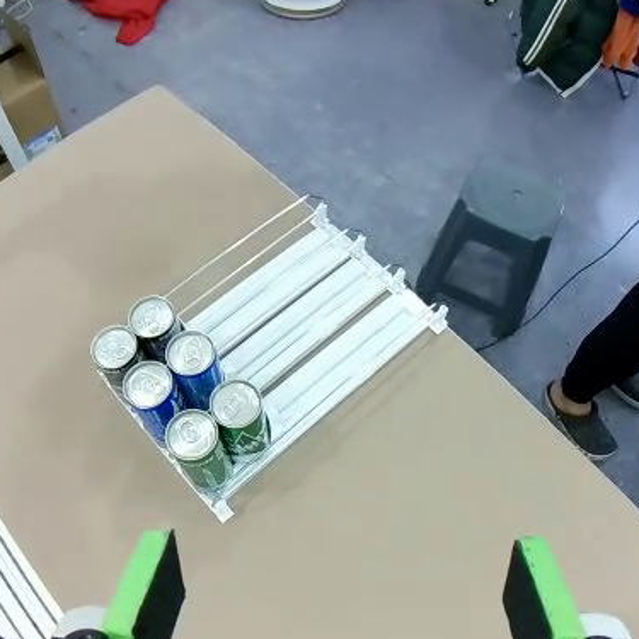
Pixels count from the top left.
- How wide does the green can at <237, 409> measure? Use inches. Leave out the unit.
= 2
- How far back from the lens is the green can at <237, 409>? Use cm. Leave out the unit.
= 59
